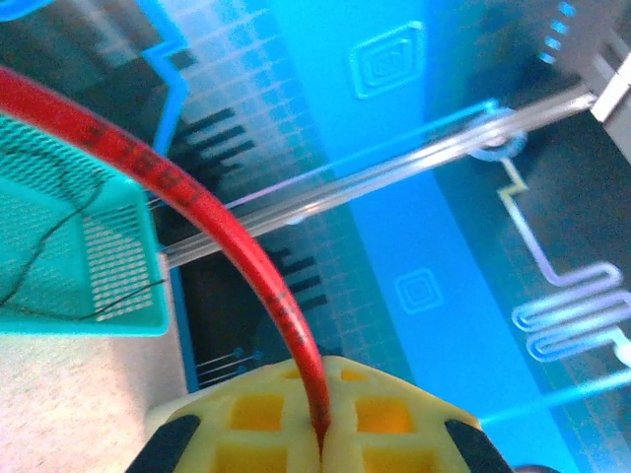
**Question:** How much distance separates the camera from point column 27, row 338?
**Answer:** Point column 27, row 338 sits about 0.442m away.

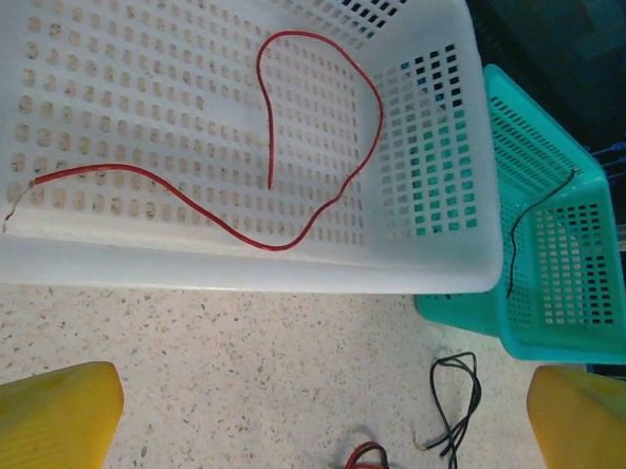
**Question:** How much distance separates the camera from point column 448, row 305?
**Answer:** Point column 448, row 305 sits about 0.363m away.

